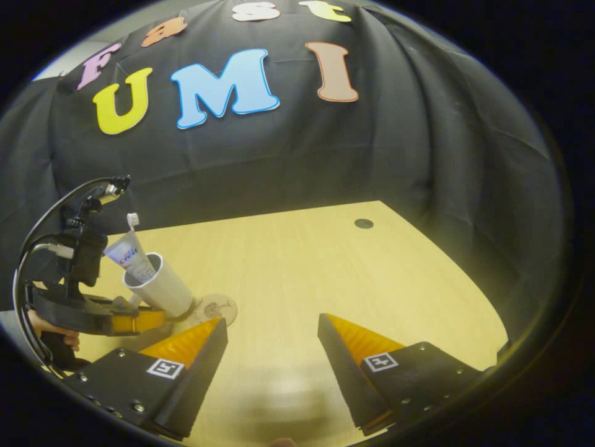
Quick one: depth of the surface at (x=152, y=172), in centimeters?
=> 56 cm
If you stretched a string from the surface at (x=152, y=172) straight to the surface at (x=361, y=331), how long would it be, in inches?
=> 30 in
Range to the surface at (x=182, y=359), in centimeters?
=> 7 cm
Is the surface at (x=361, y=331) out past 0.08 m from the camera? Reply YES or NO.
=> YES
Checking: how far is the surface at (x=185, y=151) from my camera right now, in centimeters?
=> 55 cm
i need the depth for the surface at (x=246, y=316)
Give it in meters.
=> 0.27 m
